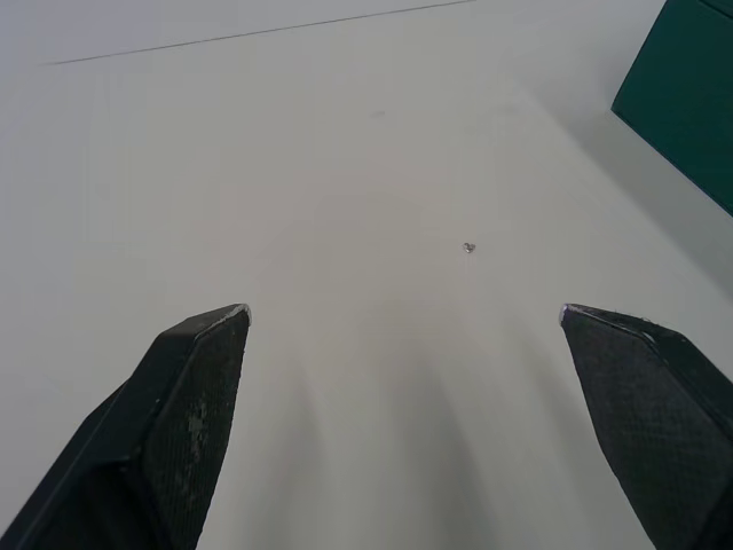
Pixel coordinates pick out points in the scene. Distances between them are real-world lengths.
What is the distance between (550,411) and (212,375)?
0.331 feet

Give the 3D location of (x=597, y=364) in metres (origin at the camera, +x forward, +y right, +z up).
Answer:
(0.084, 0.044, -0.017)

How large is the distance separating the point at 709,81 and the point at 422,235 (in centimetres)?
13.1

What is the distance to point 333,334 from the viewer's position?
14.8cm

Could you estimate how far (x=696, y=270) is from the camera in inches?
6.60

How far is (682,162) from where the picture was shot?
19.9 cm

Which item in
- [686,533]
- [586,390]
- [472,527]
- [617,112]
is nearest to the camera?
[686,533]

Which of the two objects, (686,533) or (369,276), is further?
(369,276)

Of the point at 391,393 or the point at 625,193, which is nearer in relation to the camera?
the point at 391,393

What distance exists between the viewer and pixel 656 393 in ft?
0.223

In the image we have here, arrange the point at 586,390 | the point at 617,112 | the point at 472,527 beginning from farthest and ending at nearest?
the point at 617,112
the point at 472,527
the point at 586,390

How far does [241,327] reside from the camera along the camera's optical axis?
0.094 meters

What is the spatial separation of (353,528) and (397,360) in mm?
49

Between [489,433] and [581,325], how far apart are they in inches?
2.14

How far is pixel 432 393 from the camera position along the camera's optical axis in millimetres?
137

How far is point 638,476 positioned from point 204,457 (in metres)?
0.070

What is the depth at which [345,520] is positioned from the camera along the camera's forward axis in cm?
11.5

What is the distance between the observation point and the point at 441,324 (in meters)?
0.151

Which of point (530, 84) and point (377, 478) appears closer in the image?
point (377, 478)

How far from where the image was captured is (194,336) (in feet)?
0.240

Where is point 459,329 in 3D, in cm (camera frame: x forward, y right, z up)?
(15.0, 3.1, -1.9)

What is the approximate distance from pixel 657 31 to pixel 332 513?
227 millimetres

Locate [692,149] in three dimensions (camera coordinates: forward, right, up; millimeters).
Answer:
(193, 141, 53)
